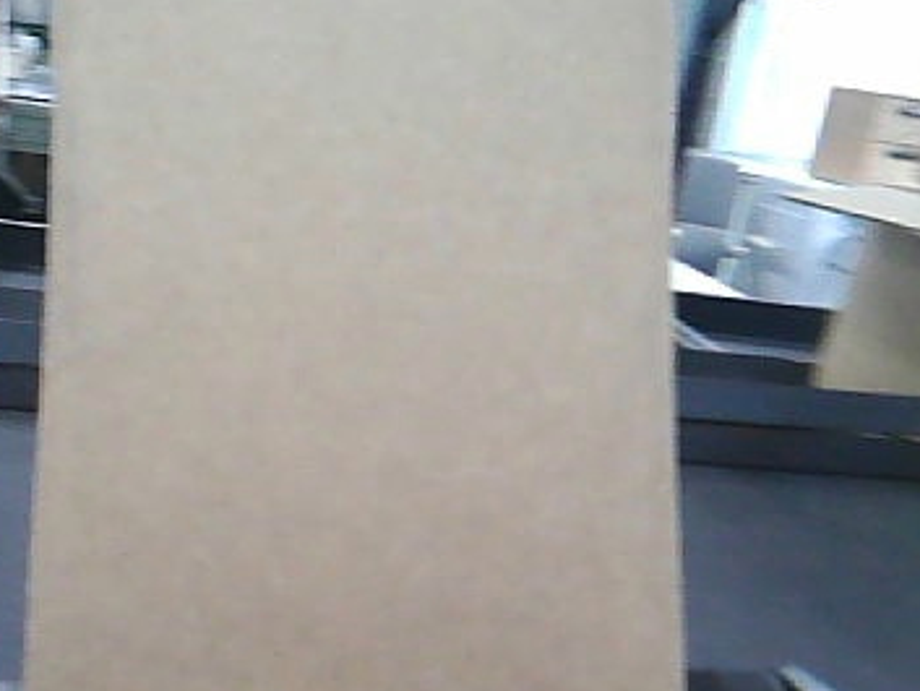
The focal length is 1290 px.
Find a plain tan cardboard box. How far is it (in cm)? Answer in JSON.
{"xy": [358, 452], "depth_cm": 9.4}
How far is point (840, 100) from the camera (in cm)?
140.6
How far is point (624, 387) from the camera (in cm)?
9.5
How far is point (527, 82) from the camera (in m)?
0.097
